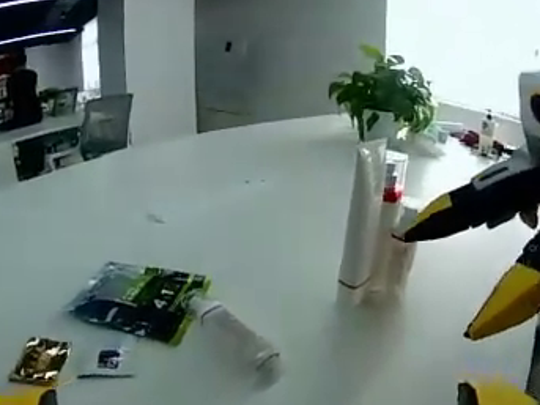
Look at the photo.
Which lies at the greater depth: the spot at (462, 279) or the spot at (128, 73)? Tell me briefly.
=> The spot at (128, 73) sits farther back.
How far into the scene is the spot at (136, 273), counting from the camera? Tell me briefly.
=> That's 403 millimetres.
So how far is the spot at (136, 273) from the spot at (425, 292)? Tell me briefly.
=> Best guess: 375 millimetres.
Depth of the spot at (325, 221) from the viewer? Tell me briefly.
=> 560 millimetres from the camera.
For the spot at (425, 292) and the spot at (142, 259), which is farther from the camera? Tell me briefly.
=> I'd go with the spot at (142, 259).
Camera distance of the spot at (189, 200)? Tell me briefly.
=> It's 637 millimetres away.
Based on this photo, what's the distance between the spot at (462, 279) and the spot at (325, 221)? Tell me briefly.
=> Looks like 247 millimetres.
